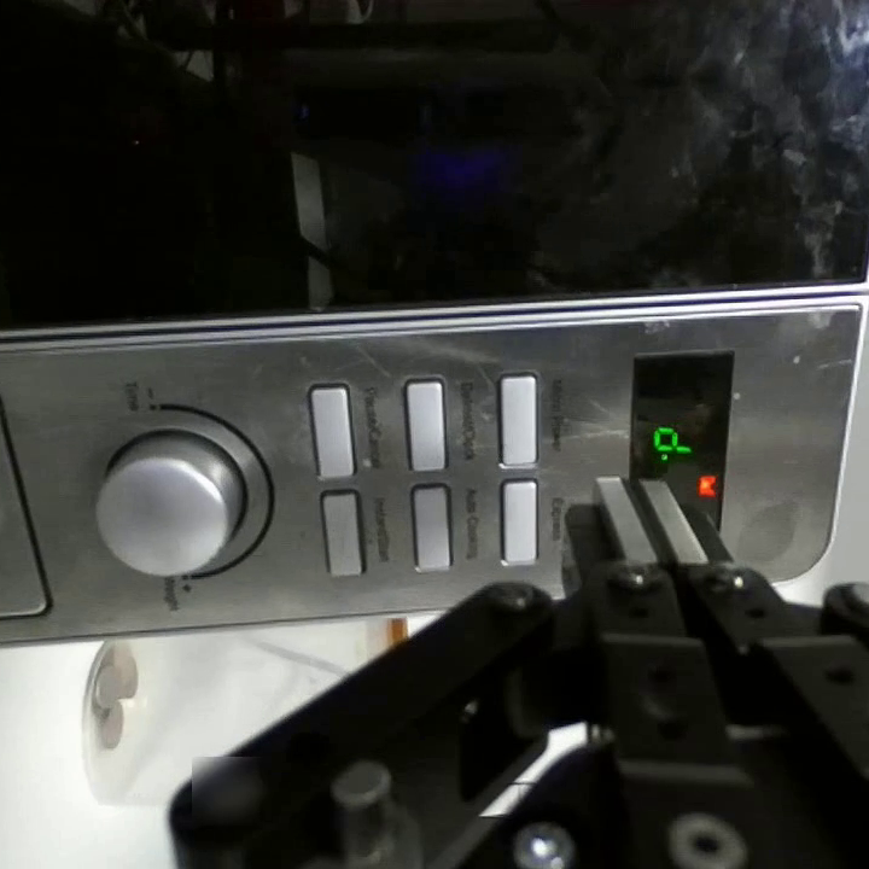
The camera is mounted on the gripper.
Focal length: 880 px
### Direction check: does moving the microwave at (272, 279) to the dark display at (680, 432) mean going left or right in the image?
right

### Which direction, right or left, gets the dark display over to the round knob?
left

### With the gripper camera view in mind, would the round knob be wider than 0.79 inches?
yes

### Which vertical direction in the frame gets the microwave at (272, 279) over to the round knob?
down

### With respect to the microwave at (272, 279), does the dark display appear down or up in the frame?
down

